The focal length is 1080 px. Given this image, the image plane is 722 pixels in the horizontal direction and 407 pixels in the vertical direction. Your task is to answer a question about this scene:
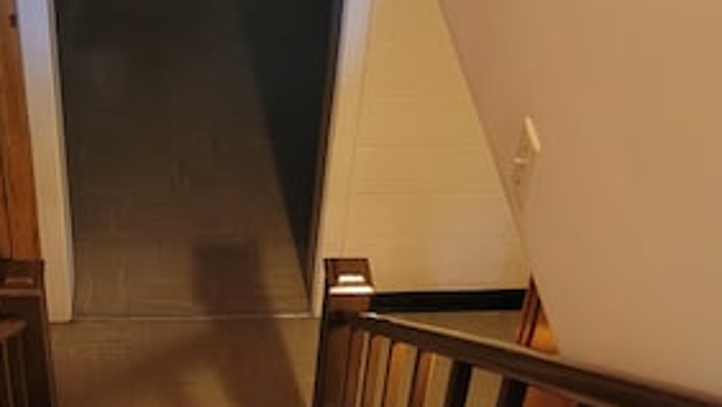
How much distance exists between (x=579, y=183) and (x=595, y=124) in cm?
10

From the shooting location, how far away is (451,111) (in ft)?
13.4

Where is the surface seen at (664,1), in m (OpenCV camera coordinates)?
(0.37, -0.25, 1.36)

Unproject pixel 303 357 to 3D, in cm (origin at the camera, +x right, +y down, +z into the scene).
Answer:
(-24, 64, 450)

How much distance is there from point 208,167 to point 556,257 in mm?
3750

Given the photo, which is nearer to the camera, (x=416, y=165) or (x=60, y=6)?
(x=416, y=165)

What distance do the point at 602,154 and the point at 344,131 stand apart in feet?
8.43

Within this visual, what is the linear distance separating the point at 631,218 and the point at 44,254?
322 cm

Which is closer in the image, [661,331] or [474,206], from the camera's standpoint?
[661,331]

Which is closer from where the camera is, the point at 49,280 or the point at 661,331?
the point at 661,331

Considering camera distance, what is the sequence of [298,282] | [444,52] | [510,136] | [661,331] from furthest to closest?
[298,282] → [444,52] → [510,136] → [661,331]

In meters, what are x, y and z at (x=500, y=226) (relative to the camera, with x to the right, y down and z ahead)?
(0.57, 0.10, 4.51)

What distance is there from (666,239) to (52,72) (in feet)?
9.52

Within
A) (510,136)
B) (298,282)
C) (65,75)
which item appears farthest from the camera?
(65,75)

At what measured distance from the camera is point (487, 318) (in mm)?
4709

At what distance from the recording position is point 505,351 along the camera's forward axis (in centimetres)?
164

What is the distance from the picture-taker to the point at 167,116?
574 centimetres

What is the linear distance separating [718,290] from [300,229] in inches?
152

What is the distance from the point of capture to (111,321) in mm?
4512

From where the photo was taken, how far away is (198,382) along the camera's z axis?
4.31 meters

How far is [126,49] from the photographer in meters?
6.36

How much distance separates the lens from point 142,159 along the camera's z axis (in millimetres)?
5362

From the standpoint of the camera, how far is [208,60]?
6335mm
